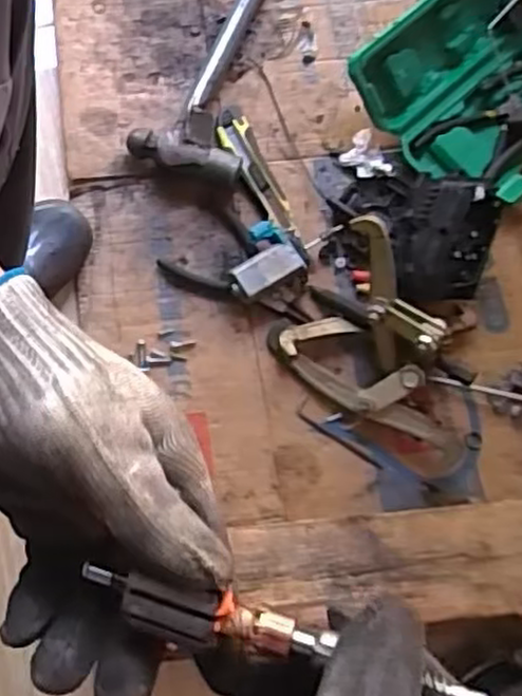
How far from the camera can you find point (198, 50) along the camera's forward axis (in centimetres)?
80.0

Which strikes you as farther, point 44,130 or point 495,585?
point 44,130

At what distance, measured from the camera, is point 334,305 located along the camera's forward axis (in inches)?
30.18

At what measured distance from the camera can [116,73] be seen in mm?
780

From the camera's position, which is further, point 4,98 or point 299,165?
point 299,165

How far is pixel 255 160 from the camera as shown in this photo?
0.772 meters

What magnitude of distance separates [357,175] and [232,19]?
0.723ft

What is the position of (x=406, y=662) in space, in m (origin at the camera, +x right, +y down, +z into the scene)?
(0.040, 0.089, 0.246)

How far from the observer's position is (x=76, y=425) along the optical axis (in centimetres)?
25.8

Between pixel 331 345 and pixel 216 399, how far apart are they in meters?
0.126

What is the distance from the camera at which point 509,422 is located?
78.7 centimetres

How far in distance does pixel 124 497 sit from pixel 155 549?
20mm

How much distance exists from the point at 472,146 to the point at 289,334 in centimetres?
29.5

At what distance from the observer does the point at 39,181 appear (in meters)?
0.762

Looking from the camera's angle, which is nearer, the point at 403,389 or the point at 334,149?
the point at 403,389

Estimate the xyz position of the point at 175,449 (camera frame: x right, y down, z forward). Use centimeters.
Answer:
(-3.4, 3.7, 29.2)

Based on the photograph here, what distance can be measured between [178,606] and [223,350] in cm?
48.4

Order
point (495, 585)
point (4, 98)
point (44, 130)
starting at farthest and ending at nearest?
point (44, 130) → point (495, 585) → point (4, 98)

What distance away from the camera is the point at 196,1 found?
0.810 meters

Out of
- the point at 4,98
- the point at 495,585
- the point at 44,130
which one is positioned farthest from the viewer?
the point at 44,130

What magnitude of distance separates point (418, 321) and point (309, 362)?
110 mm

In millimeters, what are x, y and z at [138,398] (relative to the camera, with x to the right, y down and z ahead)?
(-45, 17, 276)

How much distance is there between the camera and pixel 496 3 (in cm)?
80.8
